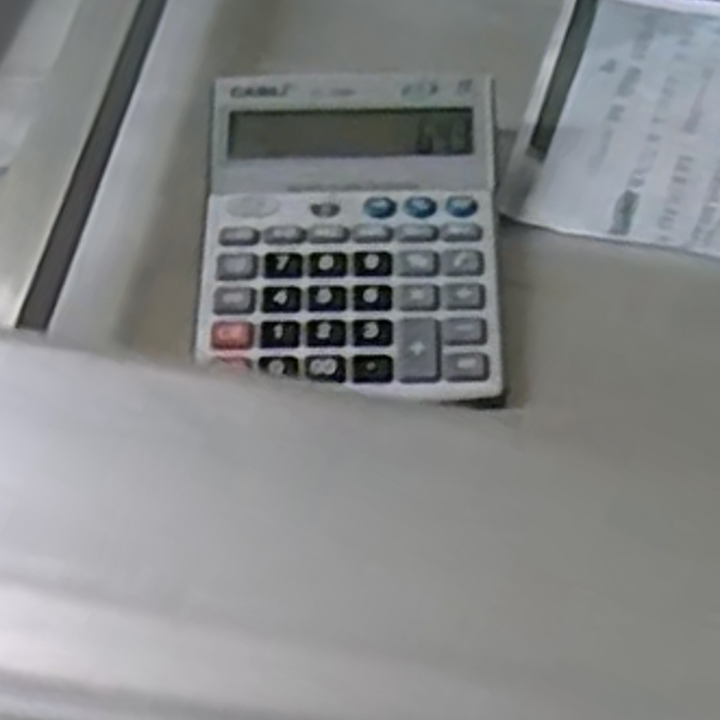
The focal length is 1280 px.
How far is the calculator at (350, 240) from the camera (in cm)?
61.9
